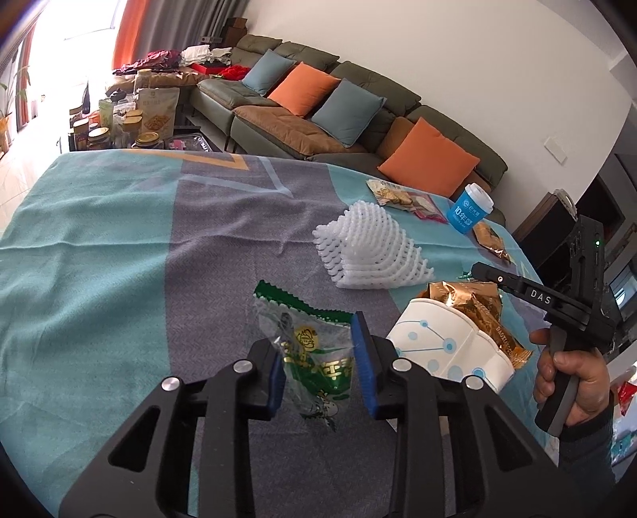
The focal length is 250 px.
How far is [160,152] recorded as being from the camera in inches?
7.62

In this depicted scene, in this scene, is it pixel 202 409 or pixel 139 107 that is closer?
pixel 202 409

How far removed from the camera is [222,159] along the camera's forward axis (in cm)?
22.2

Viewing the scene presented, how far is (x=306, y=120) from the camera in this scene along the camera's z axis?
1.438 m

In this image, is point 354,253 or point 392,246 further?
point 392,246

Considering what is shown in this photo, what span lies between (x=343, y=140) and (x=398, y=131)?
348mm

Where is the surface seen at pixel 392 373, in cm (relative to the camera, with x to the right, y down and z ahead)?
(2.4, 3.9, 7.4)

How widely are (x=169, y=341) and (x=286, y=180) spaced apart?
0.188 metres

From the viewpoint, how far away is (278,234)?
18.6cm

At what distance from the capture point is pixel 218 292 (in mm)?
136

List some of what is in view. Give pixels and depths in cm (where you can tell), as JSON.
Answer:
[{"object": "cluttered low table", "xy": [120, 120]}, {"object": "gold wrapper", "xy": [474, 307], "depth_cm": 13.7}, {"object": "white paper bowl", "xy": [450, 343], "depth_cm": 12.3}]

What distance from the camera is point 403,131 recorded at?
1283mm

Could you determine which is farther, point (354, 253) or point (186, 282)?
point (354, 253)

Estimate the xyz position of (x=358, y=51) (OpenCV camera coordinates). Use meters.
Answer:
(0.309, -1.718, 1.481)

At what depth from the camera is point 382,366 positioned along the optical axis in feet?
0.260

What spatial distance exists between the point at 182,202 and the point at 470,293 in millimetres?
222

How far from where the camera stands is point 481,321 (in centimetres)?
13.1

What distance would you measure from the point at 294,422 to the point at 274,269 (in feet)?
0.323
